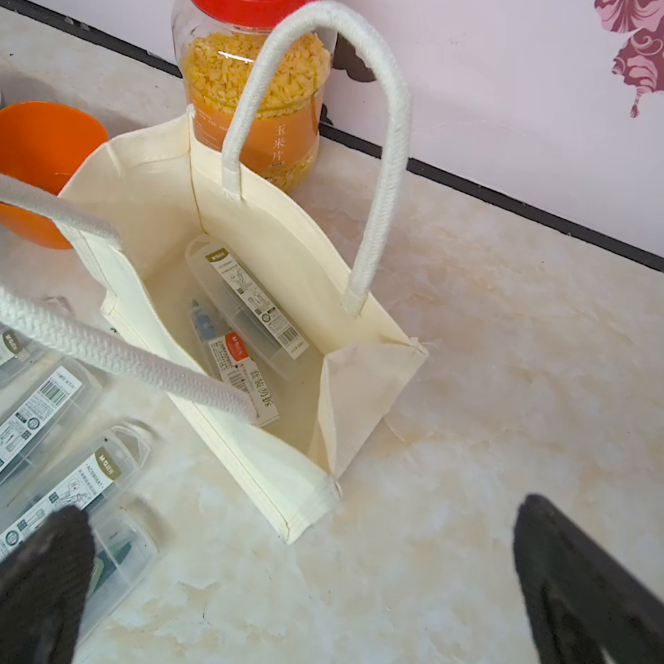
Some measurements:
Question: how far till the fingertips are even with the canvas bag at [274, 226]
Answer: 24.8 cm

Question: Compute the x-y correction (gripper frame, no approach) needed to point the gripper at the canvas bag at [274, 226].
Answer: 2.4 cm to the left and 3.6 cm down

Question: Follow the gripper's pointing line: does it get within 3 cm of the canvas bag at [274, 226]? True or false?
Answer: false

